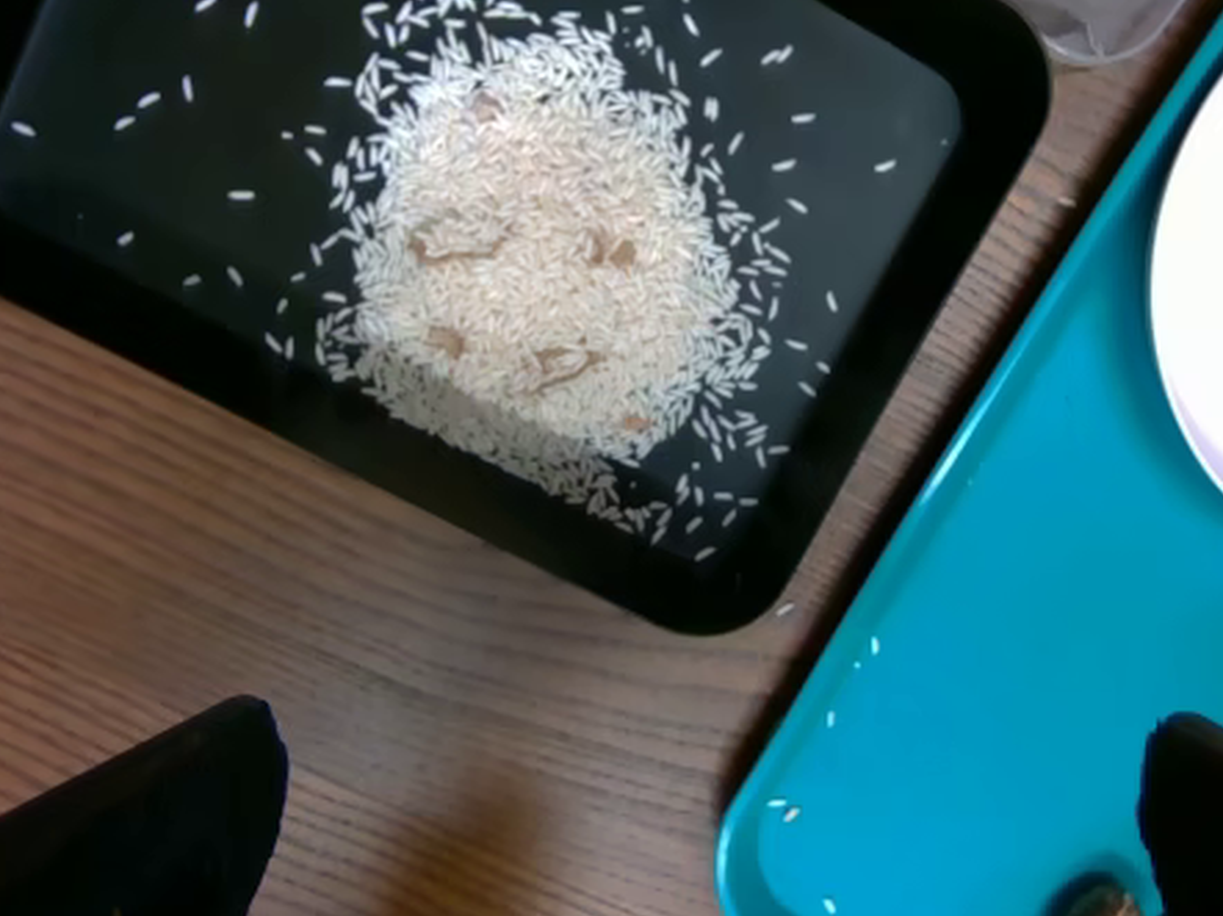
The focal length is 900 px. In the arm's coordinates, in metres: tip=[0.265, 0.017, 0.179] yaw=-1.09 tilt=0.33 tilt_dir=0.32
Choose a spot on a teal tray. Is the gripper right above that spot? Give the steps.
Teal tray: at (1080, 604)
Going straight down, the gripper lands at: (680, 460)
Offset right in the image ≈ 0.130 m
Offset up in the image ≈ -0.047 m
Image right, in the arm's axes = (cos(yaw), sin(yaw)) = (cos(-1.09), sin(-1.09)) = (0.462, -0.887)
Image up, in the arm's axes = (-sin(yaw), cos(yaw)) = (0.887, 0.462)
Move = offset right × image right + offset up × image up = 0.130 × (0.462, -0.887) + (-0.047) × (0.887, 0.462) = (0.018, -0.137) m
New position = tip + move = (0.265, 0.017) + (0.018, -0.137) = (0.283, -0.120) m
Length of the move = √(0.018² + (-0.137)²) = 0.138 m
Lined up (within 0.02 m)? 0.138 ≥ 0.02, so no
